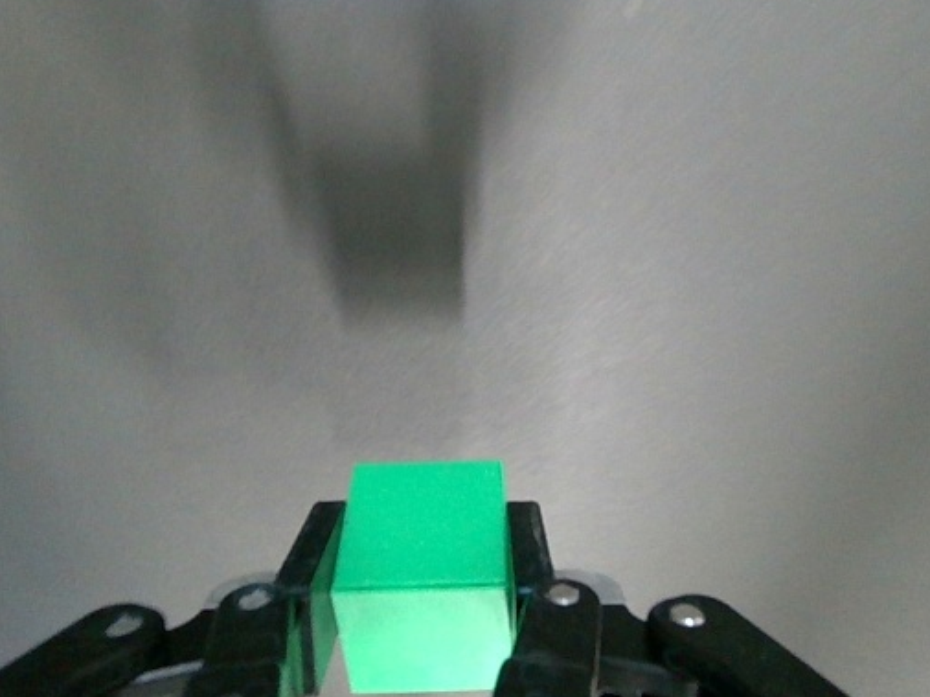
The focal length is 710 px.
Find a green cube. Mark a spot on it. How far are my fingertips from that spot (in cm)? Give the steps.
Where the fingertips would meet: at (427, 573), depth ~ 16.4 cm
Green cube: at (427, 525), depth ~ 14.5 cm
Ahead = object depth - fingertip depth = 14.5 - 16.4 = -1.9 cm
Right of the fingertips ~ 0.1 cm
Down from the fingertips ~ -1.7 cm
Total distance = sqrt(ahead**2 + right**2 + down**2) = sqrt((-1.9)**2 + 0.1**2 + (-1.7)**2) = 2.6 cm
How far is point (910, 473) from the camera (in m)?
0.245
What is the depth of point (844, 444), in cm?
23.7
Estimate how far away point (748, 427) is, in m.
0.234
